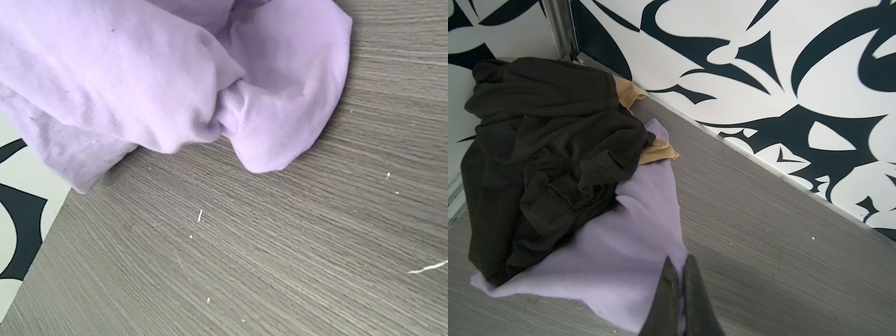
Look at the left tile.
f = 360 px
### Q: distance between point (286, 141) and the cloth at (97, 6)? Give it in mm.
129 mm.

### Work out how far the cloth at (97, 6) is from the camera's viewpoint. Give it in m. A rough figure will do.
0.20 m.

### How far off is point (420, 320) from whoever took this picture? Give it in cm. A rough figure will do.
17 cm.

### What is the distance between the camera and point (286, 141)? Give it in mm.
237 mm.

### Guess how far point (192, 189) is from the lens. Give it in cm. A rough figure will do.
33 cm.

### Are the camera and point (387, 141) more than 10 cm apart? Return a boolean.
True

